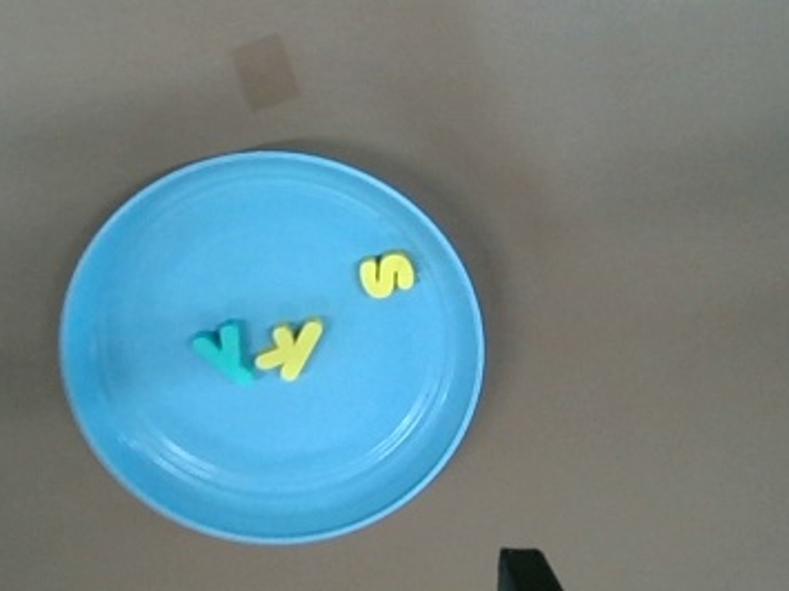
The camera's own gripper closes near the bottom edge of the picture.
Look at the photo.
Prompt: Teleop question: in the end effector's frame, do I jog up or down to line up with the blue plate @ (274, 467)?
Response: Down

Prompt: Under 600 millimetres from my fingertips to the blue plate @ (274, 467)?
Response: Yes

